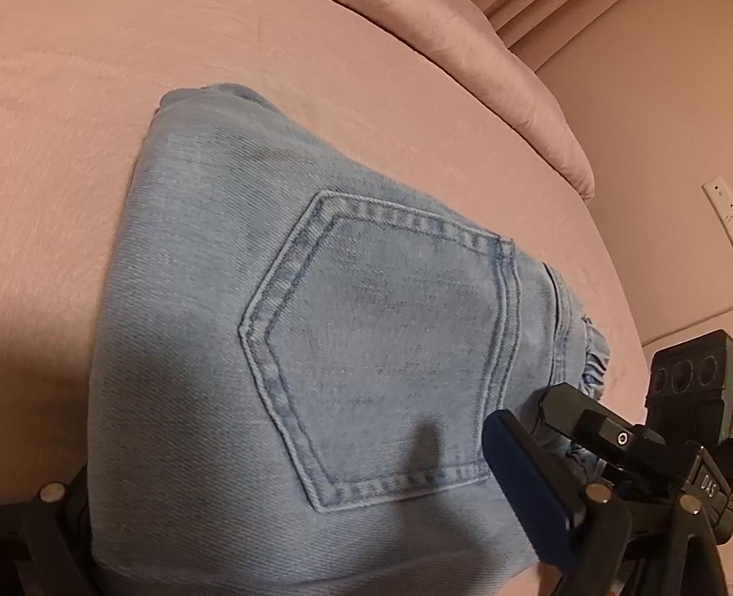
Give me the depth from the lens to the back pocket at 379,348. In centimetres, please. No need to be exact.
12 centimetres
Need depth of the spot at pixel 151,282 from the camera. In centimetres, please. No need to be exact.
9 centimetres
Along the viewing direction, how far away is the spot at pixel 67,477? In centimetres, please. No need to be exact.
7 centimetres
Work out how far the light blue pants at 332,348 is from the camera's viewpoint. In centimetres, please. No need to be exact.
11 centimetres
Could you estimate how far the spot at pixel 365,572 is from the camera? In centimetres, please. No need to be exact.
9 centimetres
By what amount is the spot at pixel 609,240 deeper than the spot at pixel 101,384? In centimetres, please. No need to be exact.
101 centimetres
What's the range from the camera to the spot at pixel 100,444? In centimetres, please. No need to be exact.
7 centimetres
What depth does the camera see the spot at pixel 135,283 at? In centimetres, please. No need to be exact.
8 centimetres
